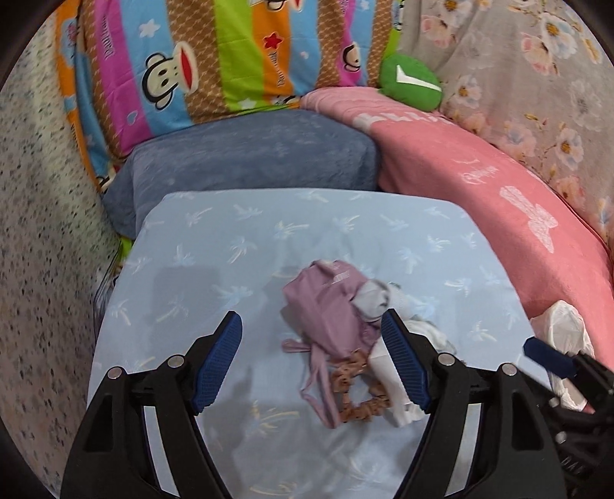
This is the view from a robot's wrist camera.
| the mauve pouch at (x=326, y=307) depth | 21.3 centimeters |
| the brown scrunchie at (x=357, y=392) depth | 21.1 centimeters |
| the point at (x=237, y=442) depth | 16.5 centimeters |
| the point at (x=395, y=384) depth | 17.2 centimeters |
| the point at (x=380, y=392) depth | 20.2 centimeters |
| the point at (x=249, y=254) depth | 32.3 centimeters |
